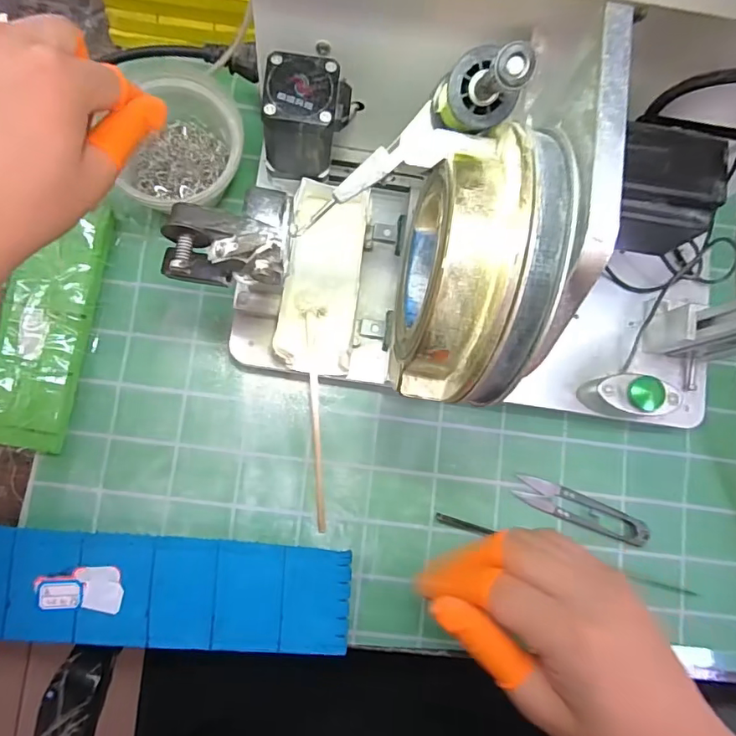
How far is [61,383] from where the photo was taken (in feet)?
1.039

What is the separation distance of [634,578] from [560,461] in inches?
3.86

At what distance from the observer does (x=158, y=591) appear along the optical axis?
29.5cm

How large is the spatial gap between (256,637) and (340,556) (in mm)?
74

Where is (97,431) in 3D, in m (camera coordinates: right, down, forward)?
(-0.192, 0.045, 0.324)

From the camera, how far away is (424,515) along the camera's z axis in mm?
354

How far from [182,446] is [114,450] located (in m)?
0.048

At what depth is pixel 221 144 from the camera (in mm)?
352

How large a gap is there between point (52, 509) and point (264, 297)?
20.7cm

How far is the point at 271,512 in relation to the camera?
337mm

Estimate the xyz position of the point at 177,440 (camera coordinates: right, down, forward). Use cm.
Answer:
(-13.9, 5.2, 33.6)

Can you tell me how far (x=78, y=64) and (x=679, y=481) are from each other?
1.510ft

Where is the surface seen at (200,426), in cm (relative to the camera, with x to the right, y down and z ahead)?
(-12.3, 4.3, 34.0)

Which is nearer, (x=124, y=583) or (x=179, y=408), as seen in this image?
(x=124, y=583)

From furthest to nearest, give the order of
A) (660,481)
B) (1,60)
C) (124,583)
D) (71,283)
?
(660,481) > (71,283) > (124,583) > (1,60)

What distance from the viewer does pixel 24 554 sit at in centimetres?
28.6

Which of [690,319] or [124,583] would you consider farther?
[690,319]

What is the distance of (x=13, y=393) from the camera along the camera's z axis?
0.310 meters

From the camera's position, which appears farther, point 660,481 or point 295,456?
point 660,481

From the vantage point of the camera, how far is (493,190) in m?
0.189

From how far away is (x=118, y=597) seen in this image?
288 mm

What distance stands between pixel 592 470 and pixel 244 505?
26.1 centimetres

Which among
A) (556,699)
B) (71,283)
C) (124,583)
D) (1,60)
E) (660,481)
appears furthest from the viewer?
(660,481)
